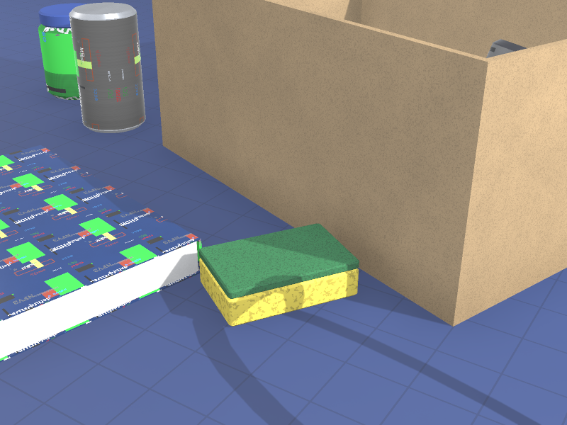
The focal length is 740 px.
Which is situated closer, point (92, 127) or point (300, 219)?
point (300, 219)

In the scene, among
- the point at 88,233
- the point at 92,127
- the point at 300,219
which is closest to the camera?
the point at 88,233

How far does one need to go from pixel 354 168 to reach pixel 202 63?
0.653ft

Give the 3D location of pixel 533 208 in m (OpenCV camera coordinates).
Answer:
(0.160, -0.002, 0.471)

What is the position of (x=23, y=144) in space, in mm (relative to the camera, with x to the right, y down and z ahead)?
(-260, -68, 736)

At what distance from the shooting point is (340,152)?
509mm

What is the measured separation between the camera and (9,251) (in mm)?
492

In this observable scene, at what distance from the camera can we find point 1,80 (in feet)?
3.052

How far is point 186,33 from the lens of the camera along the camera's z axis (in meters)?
0.636

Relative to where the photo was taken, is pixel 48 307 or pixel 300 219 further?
pixel 300 219

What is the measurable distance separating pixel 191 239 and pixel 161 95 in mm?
246

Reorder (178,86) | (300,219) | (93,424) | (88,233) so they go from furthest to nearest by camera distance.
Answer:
(178,86), (300,219), (88,233), (93,424)

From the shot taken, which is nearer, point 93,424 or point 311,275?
point 93,424

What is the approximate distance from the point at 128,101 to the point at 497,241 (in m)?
0.436

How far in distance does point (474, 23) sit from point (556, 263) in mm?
284

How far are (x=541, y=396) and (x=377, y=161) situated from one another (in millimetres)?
174

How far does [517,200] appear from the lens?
0.456 meters

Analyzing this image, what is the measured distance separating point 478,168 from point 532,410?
0.444 feet

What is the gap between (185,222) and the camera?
0.589 meters

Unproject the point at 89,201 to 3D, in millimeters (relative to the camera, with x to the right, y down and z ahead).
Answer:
(-147, -8, 560)

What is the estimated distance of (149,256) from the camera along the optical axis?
487mm

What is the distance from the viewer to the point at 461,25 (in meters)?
0.714

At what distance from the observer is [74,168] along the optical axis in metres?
0.616
